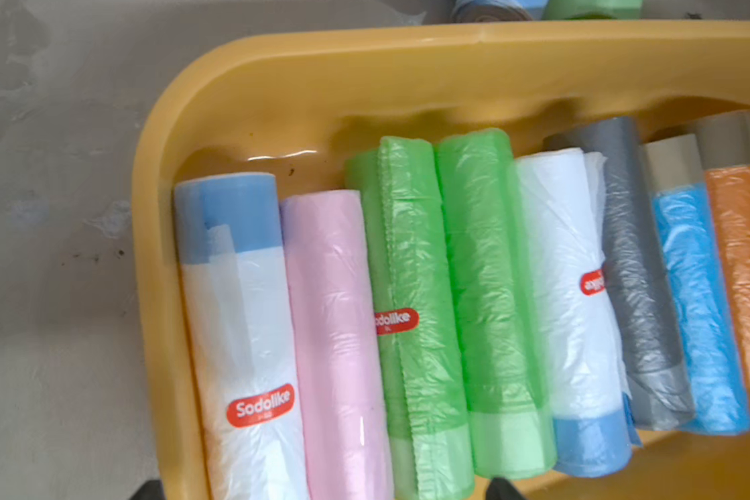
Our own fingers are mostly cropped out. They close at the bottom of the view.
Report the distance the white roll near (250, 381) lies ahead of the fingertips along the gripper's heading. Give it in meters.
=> 0.067
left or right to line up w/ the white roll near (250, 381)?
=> left
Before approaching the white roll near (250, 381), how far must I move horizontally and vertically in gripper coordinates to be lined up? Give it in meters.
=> left by 0.029 / down by 0.033
